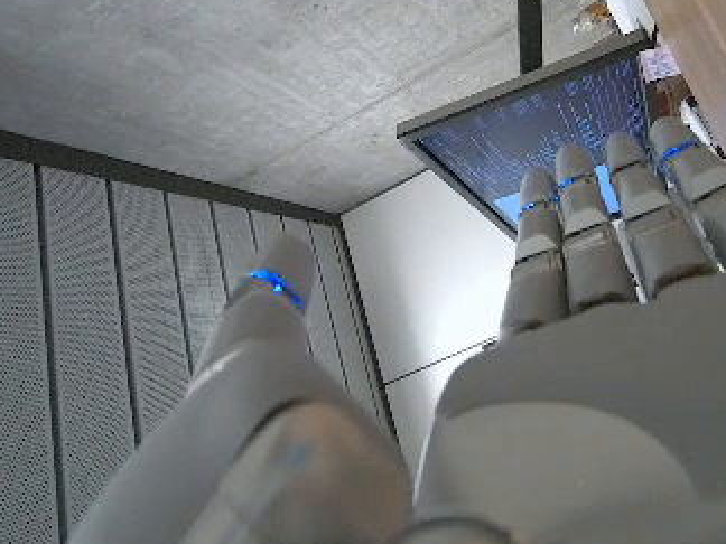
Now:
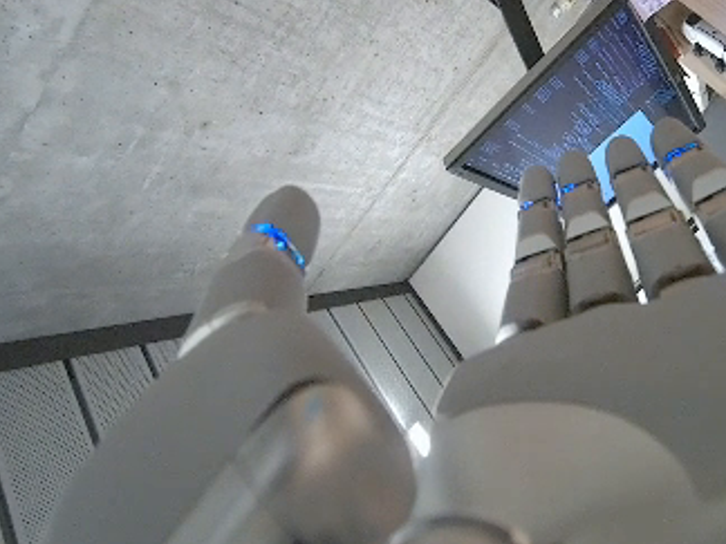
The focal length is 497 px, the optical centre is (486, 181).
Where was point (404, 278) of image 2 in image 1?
[337, 212]
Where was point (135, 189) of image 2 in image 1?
[80, 5]
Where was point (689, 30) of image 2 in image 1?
[685, 108]
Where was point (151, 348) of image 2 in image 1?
[45, 172]
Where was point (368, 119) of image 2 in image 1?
[354, 45]
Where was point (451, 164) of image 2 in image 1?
[404, 134]
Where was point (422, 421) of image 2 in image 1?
hidden
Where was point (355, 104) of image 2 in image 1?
[345, 24]
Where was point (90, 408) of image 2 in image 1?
out of view
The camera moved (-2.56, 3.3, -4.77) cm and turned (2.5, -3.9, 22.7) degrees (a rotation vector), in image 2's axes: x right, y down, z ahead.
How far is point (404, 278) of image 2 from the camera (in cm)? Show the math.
Match in image 1: (337, 212)
Lens distortion: small, but non-square pixels can throw off triangulation
Depth by eye ≈ 274.3 cm
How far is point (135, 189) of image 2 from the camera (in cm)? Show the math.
Match in image 1: (80, 5)
Lens distortion: small, but non-square pixels can throw off triangulation
Depth by eye ≈ 124.1 cm
